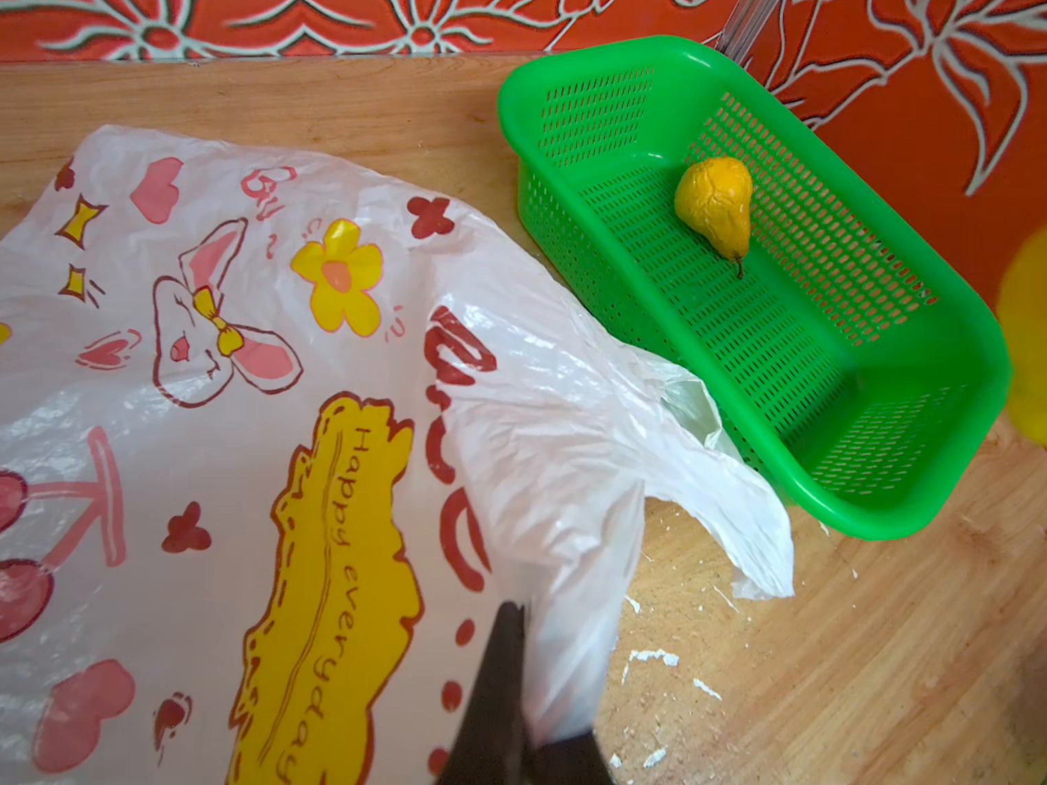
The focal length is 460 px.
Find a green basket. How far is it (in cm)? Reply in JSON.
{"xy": [847, 357], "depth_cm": 42.6}
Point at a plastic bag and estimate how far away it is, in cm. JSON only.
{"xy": [131, 622], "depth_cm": 20.4}
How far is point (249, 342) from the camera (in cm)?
22.7
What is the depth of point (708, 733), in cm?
26.1
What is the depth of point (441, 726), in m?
0.159
